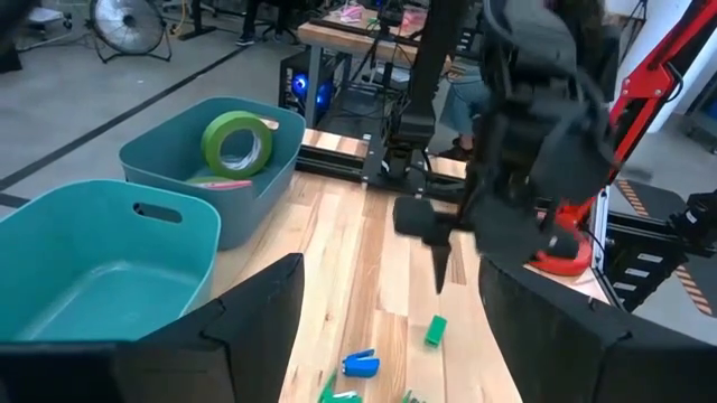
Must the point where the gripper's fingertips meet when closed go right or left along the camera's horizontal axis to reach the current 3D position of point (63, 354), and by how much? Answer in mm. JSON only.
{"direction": "left", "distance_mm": 39}

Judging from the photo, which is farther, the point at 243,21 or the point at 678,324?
the point at 243,21

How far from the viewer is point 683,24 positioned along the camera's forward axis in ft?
1.411

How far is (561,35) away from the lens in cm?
29.7

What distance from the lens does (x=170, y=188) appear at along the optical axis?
1.417 ft

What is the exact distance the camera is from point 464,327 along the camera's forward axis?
0.475 m

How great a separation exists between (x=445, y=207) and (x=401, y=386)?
37.8cm

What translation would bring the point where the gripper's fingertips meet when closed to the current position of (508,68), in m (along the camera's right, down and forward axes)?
(0.111, -0.131, 0.188)

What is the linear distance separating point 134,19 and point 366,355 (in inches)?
148.20

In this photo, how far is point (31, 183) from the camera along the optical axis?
1.753 m

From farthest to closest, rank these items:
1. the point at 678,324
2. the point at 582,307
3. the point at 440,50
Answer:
1. the point at 678,324
2. the point at 440,50
3. the point at 582,307

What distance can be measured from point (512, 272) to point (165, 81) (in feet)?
11.432

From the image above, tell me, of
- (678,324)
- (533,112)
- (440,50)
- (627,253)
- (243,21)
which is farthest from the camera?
(243,21)

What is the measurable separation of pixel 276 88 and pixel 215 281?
2.935 meters

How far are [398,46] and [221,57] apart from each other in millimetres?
2596

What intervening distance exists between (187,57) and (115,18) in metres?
0.613

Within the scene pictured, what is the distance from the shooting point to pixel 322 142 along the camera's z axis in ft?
2.676

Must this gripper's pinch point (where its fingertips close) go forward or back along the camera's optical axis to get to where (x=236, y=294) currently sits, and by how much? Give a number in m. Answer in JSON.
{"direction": "back", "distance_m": 0.034}

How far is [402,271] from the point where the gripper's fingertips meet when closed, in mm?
442

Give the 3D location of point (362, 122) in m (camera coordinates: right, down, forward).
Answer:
(0.011, -0.562, 2.473)

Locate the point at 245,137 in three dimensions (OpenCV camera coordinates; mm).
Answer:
(-207, -123, 653)

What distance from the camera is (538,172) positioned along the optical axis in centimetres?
27.0

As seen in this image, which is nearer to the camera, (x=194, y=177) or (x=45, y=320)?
(x=45, y=320)

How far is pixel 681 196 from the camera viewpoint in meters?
2.723

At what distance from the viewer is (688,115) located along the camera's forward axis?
374.4cm

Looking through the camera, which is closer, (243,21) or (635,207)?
(635,207)

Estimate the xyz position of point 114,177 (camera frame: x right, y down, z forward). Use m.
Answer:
(-1.294, -0.146, 1.892)
